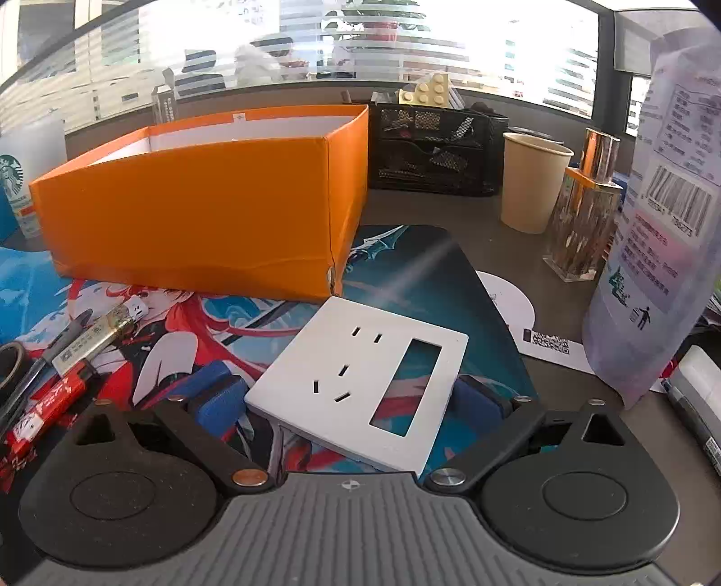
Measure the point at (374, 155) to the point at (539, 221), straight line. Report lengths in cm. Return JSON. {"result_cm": 20.4}
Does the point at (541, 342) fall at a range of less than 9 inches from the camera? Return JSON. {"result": true}
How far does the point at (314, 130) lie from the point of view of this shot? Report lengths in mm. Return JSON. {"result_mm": 318}
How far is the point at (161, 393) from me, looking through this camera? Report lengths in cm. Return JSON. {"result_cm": 15.3}
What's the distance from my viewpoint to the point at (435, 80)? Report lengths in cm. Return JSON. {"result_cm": 38.3}
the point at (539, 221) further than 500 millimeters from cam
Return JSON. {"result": false}
